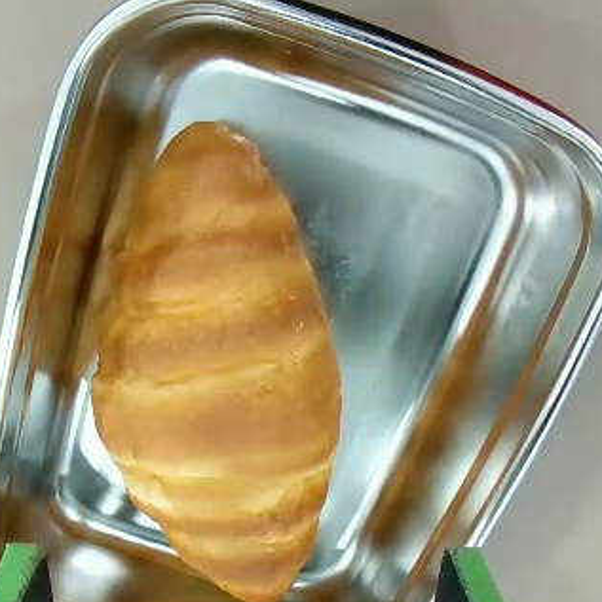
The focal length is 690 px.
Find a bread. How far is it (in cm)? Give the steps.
Location: (217, 441)
Opposite edges: (97, 364), (337, 364)
Size in pixels = 337 - 97 = 240 px
Real size ~ 6.2 cm
Distance = focal length * real size / size in pixels = 690 * 6.2 / 240 = 17.8 cm
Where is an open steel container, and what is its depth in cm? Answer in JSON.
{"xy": [530, 257], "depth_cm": 17.3}
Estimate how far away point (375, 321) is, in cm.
20.0
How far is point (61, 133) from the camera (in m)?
0.133
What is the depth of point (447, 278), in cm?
19.3
